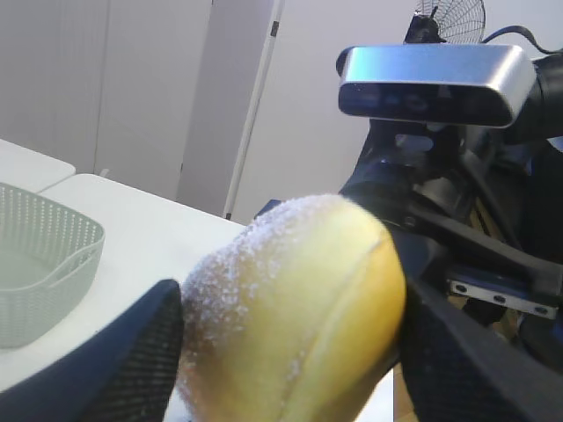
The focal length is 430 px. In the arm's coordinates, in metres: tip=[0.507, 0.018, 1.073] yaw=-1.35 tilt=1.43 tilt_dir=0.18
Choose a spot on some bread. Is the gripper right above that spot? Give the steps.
Bread: pixel (300, 309)
Going straight down, the gripper lands at: (290, 310)
Error right in the image ≈ -0.003 m
Error up in the image ≈ -0.020 m
Image right, in the arm's axes = (cos(yaw), sin(yaw)) = (cos(-1.35), sin(-1.35)) = (0.219, -0.976)
Image up, in the arm's axes = (-sin(yaw), cos(yaw)) = (0.976, 0.219)
Move = error right × image right + error up × image up = -0.003 × (0.219, -0.976) + (-0.020) × (0.976, 0.219) = (-0.020, -0.001) m
New position = tip + move = (0.507, 0.018) + (-0.020, -0.001) = (0.487, 0.017) m
Length of the move = √((-0.020)² + (-0.001)²) = 0.02002 m
Lined up (within 0.02 m)? 0.02002 ≥ 0.02, so no
